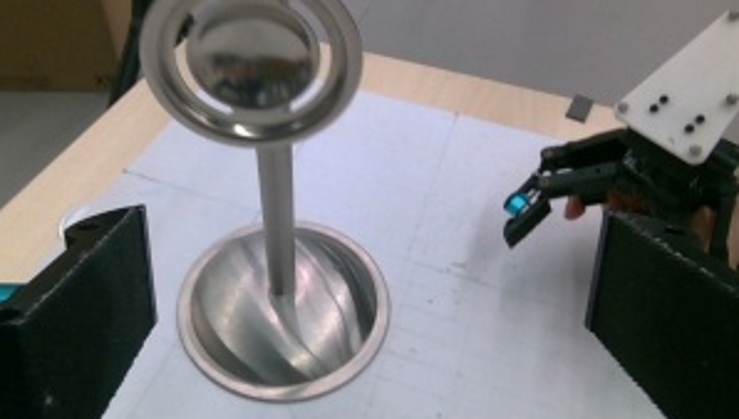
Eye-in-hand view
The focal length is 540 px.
The camera is separated from the point at <683, 112> by 12.4 inches.
From the camera's viewpoint, the farther of the point at <75, 122> and the point at <623, 26> is the point at <623, 26>.
The point at <18, 184> lies at roughly 48.8 inches from the camera.
